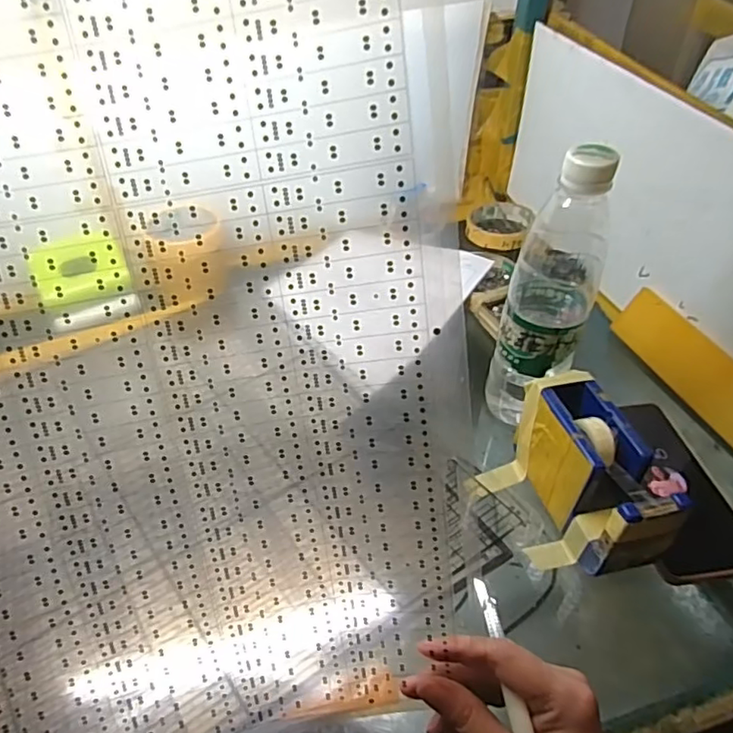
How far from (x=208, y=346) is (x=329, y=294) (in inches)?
2.30

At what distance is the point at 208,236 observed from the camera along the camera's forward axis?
0.242 m

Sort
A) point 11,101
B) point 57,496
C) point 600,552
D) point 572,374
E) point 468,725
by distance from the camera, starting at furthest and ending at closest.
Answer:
point 572,374 > point 600,552 > point 468,725 > point 57,496 > point 11,101

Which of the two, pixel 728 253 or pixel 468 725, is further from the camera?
pixel 728 253

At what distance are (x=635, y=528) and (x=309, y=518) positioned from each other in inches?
8.45

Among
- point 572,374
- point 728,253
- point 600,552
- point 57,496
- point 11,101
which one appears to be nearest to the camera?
point 11,101

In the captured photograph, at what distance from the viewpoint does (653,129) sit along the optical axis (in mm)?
576

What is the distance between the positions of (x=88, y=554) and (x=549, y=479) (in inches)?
13.11

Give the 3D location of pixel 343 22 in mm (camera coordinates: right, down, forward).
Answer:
(-10, -123, 224)

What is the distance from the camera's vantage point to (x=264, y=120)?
0.761 ft

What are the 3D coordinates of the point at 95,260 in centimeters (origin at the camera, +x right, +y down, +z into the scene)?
(-11.4, -4.4, 23.8)

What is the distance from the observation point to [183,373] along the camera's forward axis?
0.831 ft

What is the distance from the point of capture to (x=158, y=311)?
24.6 cm

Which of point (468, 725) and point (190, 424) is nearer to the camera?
point (190, 424)

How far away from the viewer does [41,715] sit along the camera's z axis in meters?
0.249

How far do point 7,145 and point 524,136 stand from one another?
687mm

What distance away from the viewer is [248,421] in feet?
0.862

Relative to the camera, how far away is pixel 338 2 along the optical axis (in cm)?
22.2

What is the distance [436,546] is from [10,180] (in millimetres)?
247

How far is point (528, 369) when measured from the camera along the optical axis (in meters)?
0.479

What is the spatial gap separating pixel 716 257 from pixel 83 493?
21.40 inches

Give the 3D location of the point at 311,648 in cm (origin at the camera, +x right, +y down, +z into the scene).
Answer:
(-3.0, 15.4, 29.4)

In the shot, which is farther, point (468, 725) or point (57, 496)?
point (468, 725)
